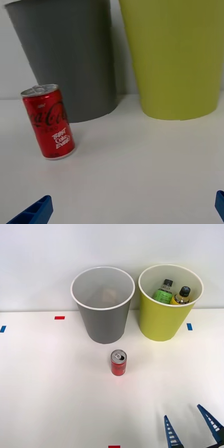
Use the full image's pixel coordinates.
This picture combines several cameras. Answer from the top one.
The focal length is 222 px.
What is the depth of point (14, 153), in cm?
37.4
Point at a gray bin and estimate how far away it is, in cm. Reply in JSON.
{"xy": [68, 55], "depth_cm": 39.4}
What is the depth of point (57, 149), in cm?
32.8
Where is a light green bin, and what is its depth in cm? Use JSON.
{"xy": [177, 41], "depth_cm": 33.9}
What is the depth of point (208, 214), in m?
0.213
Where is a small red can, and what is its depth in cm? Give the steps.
Position in the image: (49, 122)
Edges: (37, 86), (63, 156)
Apparent span = sqrt((63 - 37)^2 + (156 - 86)^2) = 75 px
Physical span: about 11.1 cm
Depth = focal length * physical span / apparent span = 222 * 11.1 / 75 = 32.9 cm
